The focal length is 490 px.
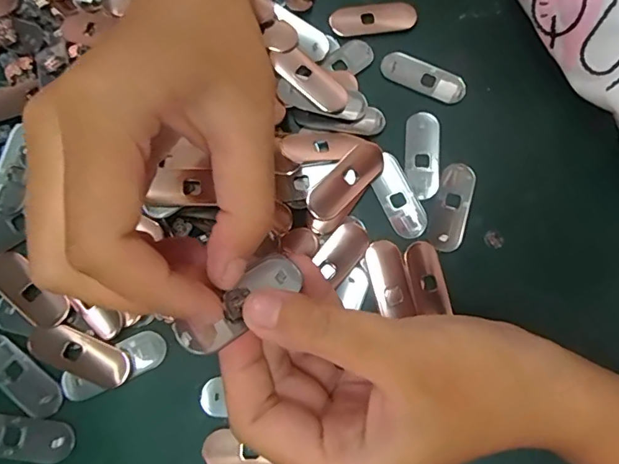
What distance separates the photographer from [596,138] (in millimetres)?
270

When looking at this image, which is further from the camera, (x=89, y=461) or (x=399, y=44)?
(x=399, y=44)

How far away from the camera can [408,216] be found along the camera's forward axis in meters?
0.260

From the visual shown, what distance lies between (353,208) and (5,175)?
0.182 m

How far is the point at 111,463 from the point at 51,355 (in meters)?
0.059

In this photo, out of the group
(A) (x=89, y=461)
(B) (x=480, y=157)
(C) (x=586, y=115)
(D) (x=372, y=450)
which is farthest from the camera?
(B) (x=480, y=157)

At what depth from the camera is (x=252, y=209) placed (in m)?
0.163

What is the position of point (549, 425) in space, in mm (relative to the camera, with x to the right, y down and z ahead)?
(84, 68, 167)

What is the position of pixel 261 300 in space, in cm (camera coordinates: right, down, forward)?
(-1.6, 2.3, 16.8)

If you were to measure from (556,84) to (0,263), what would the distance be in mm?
313

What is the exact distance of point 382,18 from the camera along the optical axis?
28.6cm

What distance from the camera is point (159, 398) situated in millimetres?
244

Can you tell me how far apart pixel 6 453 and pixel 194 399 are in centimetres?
8.9

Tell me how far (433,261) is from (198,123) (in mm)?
145

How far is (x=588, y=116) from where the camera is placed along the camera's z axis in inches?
10.45

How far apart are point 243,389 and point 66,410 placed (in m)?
0.125

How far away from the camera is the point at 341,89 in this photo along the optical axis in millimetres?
276

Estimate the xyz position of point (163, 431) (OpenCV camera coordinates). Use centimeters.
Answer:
(-6.9, 9.5, 24.2)

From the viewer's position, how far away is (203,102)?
157mm

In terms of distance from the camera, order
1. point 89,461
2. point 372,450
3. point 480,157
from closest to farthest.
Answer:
point 372,450 < point 89,461 < point 480,157

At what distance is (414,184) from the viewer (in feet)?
0.865
